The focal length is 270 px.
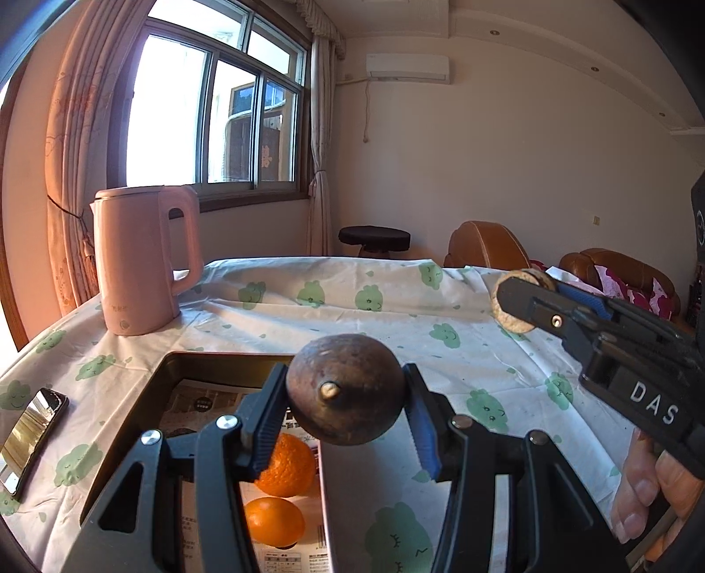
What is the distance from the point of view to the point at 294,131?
197.5cm

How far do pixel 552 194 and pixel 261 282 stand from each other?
108.66 inches

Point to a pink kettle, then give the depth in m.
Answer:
(141, 260), 0.298 m

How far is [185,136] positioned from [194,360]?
143.8cm

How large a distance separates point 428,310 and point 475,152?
2.349 m

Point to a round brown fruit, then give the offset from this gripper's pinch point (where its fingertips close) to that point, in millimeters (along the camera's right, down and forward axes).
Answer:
(346, 389), offset (1, -5, -43)

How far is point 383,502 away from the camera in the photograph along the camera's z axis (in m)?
0.149

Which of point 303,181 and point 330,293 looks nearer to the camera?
point 330,293

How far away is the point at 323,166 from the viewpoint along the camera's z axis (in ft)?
7.183

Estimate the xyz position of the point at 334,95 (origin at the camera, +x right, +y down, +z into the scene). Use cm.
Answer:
(-10.2, -207.6, 213.9)

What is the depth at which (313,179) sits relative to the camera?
2.225m

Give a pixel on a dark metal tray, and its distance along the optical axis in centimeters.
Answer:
(146,396), 16.9 centimeters

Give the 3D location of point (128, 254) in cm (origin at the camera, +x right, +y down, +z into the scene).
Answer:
(-30.0, -6.6, 28.0)

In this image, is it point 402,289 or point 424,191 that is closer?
point 402,289

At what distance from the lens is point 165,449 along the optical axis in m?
0.060

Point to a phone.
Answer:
(31, 436)

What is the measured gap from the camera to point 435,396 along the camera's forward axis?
0.301ft

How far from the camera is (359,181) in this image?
2428mm

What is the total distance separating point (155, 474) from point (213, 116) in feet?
5.837

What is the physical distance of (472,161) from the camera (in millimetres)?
2039

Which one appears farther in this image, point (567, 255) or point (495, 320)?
point (567, 255)
